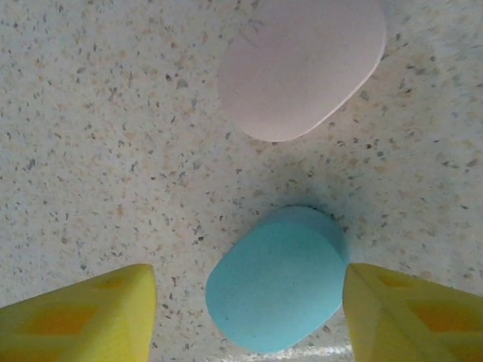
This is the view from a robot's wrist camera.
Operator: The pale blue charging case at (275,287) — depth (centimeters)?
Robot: 12.9 cm
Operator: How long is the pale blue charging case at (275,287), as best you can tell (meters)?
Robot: 0.060 m
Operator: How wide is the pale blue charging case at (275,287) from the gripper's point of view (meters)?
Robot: 0.039 m
